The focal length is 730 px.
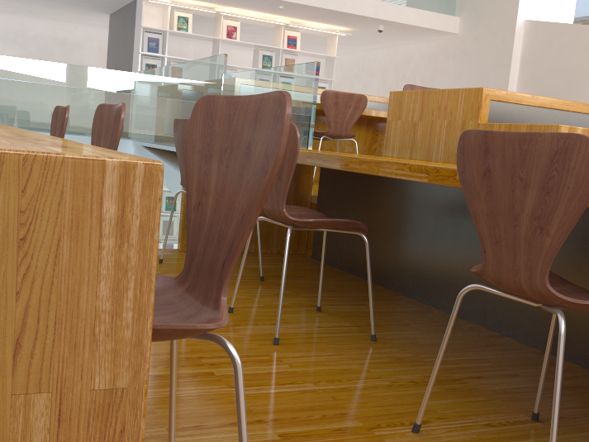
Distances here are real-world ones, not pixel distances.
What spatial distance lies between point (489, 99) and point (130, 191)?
9.79 feet

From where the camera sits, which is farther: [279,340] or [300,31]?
[300,31]

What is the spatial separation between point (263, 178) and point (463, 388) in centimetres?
132

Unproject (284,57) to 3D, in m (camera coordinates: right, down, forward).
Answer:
(-0.14, -2.31, 10.41)

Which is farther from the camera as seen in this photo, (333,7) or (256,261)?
(333,7)

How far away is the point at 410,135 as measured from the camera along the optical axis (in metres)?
3.71

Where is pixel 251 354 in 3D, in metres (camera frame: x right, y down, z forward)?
(-0.13, 0.39, 2.16)

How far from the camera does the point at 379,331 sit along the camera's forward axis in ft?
8.47

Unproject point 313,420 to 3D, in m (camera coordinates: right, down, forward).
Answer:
(0.04, 0.46, 1.69)

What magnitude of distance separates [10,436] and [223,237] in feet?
1.91

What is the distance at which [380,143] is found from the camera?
20.8 feet

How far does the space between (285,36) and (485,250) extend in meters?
9.24

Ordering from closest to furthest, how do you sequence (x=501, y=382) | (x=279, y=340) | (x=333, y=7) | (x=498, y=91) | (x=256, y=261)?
1. (x=501, y=382)
2. (x=279, y=340)
3. (x=498, y=91)
4. (x=256, y=261)
5. (x=333, y=7)

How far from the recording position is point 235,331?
7.88 ft

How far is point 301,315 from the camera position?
8.93ft

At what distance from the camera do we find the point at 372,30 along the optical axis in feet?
34.5

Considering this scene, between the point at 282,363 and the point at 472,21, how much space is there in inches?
339

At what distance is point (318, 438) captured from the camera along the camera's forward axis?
1582 mm

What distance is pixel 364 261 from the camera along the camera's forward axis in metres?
3.61

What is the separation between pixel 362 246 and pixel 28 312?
10.6ft

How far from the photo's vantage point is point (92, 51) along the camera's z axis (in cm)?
1320

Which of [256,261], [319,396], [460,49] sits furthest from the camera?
[460,49]

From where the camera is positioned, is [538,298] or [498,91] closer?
[538,298]
